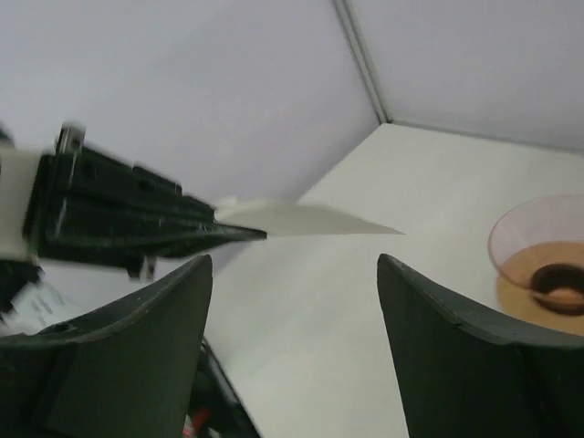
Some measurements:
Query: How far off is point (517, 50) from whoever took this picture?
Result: Approximately 59.5 centimetres.
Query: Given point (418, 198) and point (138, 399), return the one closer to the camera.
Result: Point (138, 399).
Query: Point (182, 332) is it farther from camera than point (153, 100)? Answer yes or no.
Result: No.
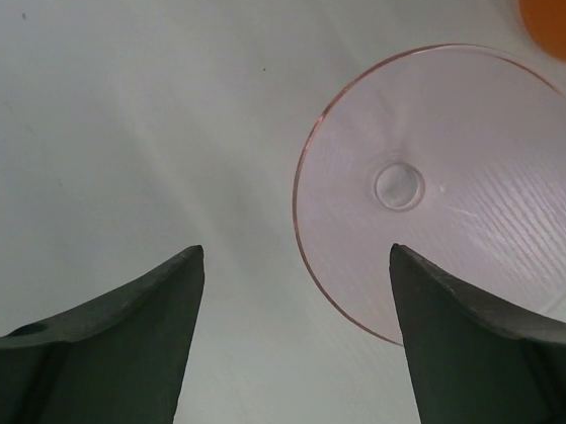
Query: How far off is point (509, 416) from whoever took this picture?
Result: Approximately 6.7 centimetres.
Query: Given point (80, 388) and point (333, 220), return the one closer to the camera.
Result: Point (80, 388).
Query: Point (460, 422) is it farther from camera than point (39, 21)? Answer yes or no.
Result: No.
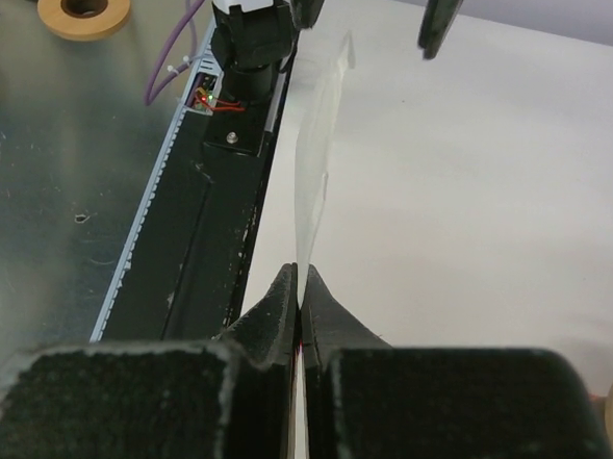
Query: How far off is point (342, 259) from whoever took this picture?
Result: Approximately 47.7 centimetres.
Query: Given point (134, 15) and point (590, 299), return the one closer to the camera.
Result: Point (590, 299).
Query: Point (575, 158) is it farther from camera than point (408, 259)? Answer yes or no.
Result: Yes.
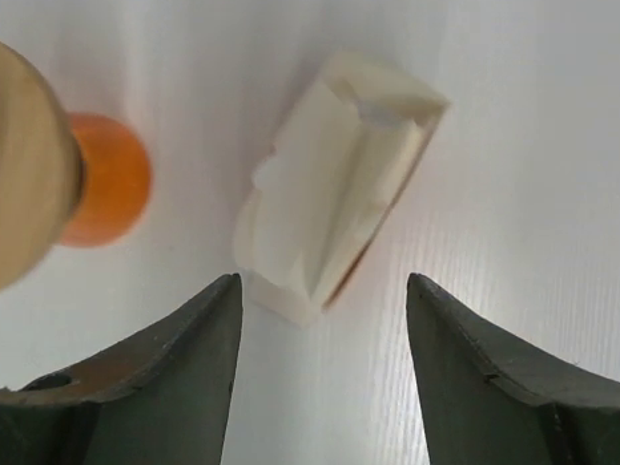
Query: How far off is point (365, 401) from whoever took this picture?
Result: Approximately 34.9 centimetres.
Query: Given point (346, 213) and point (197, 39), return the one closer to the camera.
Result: Point (346, 213).
